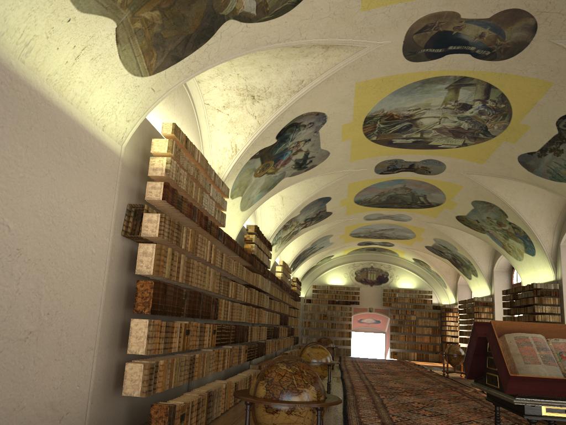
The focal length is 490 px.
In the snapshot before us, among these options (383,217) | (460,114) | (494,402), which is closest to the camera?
(494,402)

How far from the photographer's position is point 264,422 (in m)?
5.42

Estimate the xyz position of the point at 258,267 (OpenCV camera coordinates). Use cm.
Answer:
(-79, 147, 1615)

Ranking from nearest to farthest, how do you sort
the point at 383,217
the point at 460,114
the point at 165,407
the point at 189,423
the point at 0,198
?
the point at 0,198, the point at 165,407, the point at 189,423, the point at 460,114, the point at 383,217

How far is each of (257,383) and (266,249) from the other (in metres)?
12.0

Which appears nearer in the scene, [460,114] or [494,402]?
[494,402]

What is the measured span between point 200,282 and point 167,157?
2.86 meters

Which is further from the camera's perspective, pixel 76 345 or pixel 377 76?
pixel 377 76

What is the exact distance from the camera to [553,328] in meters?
5.40

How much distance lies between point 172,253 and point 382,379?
1339 centimetres

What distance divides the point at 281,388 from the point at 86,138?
3.83 m

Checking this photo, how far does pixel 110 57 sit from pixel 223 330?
272 inches

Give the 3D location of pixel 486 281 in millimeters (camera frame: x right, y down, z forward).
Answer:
(10685, 3104, 25779)

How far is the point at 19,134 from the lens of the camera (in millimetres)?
4853

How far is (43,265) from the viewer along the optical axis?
17.4 ft

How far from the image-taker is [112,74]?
6.25 m

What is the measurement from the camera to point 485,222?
2048 cm

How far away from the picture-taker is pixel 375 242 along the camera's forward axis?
3219cm

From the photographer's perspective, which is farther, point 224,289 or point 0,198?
point 224,289

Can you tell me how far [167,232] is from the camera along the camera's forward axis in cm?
747

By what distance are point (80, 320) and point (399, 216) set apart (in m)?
20.2

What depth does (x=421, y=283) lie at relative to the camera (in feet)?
116

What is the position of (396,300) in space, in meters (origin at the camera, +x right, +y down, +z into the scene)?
(8.02, 5.53, 34.59)
